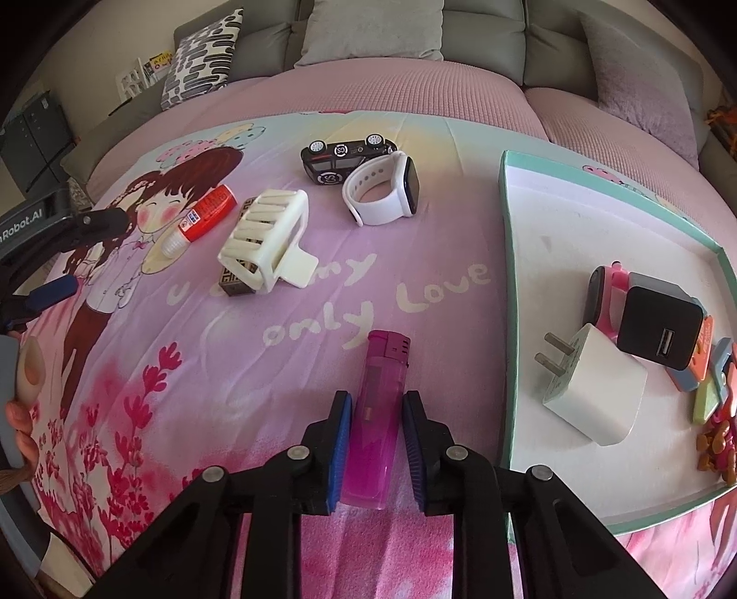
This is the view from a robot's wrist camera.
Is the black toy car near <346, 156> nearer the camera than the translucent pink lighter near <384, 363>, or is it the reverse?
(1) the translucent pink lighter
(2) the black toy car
1

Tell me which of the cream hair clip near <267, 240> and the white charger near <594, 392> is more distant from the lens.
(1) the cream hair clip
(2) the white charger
1

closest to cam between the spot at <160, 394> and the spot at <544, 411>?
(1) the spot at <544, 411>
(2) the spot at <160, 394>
1

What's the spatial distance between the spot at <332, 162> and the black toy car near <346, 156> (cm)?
1.1 cm

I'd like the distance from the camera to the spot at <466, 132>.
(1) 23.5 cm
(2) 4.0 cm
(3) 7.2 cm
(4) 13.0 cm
1

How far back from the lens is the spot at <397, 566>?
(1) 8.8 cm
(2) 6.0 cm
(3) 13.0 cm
1

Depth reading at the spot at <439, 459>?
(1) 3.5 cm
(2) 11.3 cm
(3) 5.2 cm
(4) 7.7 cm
4

